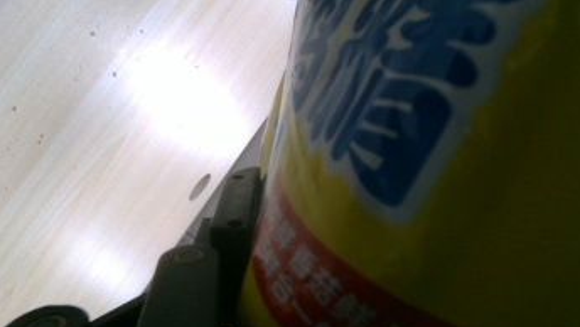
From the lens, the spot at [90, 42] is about 20.2 centimetres away.
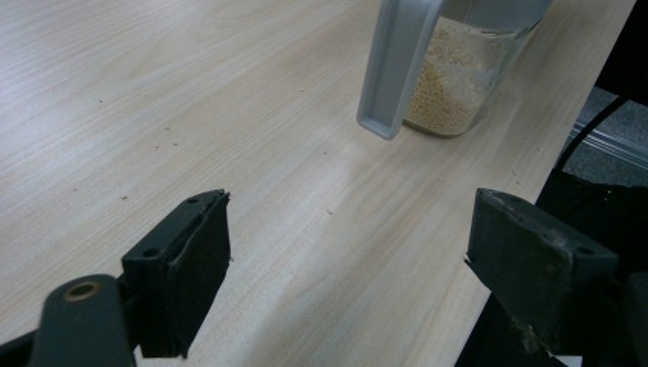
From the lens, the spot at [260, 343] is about 13.0 centimetres away.
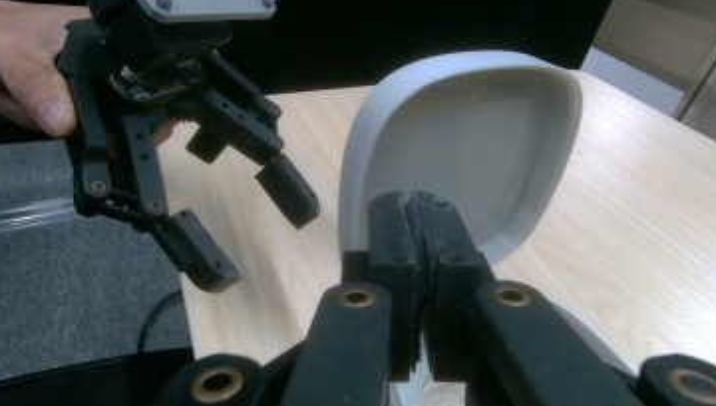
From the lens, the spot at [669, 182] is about 41.4 centimetres away.
